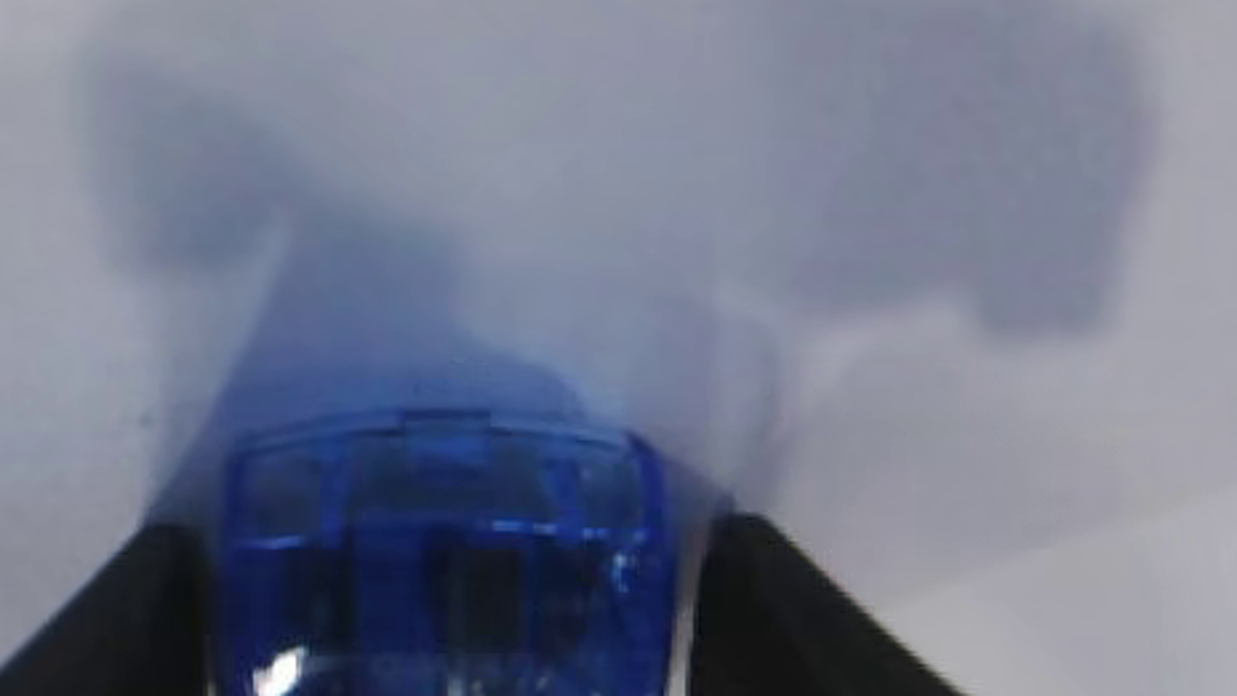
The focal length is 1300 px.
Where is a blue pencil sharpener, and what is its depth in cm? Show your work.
Position in the image: (443, 636)
Endpoints: (214, 652), (670, 639)
Span in the image = sqrt((670 - 214)^2 + (652 - 639)^2) = 456 px
Real span: about 3.7 cm
Distance = focal length * real span / span in the image = 1300 * 3.7 / 456 = 10.5 cm
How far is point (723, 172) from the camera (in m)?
0.103
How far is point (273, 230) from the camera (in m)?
0.104
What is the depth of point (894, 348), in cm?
11.1
